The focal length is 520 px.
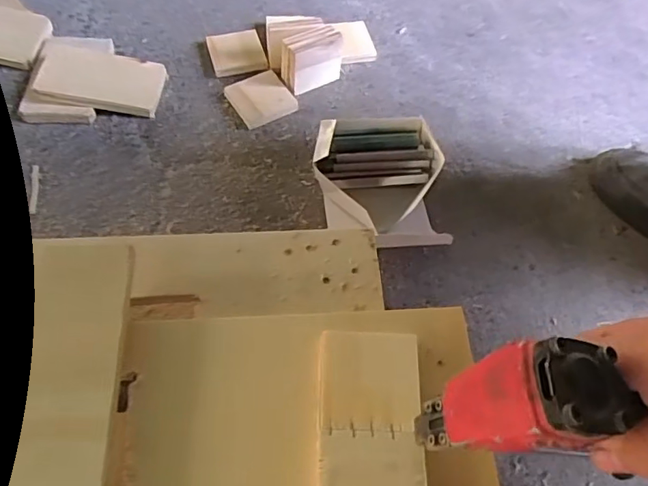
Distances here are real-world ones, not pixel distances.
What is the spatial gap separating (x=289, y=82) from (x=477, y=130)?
264mm

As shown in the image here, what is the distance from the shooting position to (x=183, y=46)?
0.75 metres

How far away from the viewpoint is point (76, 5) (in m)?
0.79

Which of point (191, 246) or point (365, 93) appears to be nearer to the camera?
point (191, 246)

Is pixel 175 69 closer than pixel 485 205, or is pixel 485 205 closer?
pixel 485 205

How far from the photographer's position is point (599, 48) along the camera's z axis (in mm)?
796

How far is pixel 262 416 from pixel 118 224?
1.065ft

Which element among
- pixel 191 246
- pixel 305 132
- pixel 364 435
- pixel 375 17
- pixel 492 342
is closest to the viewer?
pixel 364 435

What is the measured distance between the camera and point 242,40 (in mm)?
737

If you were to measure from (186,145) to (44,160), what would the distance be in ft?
0.57

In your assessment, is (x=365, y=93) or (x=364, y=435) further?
(x=365, y=93)

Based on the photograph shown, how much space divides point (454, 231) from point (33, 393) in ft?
1.51

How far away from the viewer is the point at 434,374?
0.40 m

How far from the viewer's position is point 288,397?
39.1 centimetres

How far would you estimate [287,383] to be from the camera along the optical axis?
39.5cm

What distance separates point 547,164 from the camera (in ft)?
2.24

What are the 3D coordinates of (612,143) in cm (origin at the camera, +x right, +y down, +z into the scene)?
(39.1, -13.5, 70.6)

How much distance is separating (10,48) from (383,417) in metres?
0.69

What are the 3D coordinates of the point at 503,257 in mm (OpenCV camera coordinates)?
(210, 17, 608)

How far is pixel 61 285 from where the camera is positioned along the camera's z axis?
39.0cm

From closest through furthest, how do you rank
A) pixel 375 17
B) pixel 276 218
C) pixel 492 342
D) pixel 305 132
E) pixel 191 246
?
pixel 191 246
pixel 492 342
pixel 276 218
pixel 305 132
pixel 375 17

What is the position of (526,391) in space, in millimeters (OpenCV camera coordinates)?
(96, 70, 246)
